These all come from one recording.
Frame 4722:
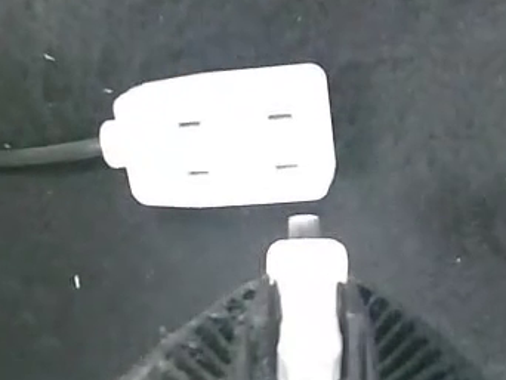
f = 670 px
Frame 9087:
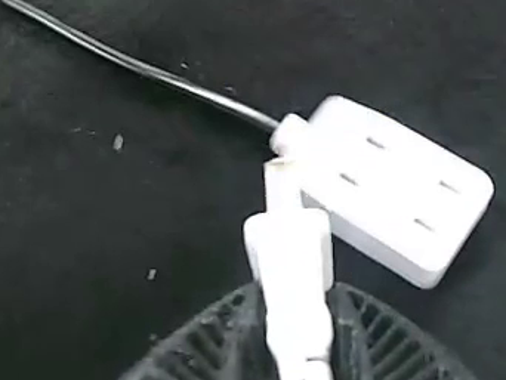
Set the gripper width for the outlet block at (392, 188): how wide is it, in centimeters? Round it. around 3 centimetres
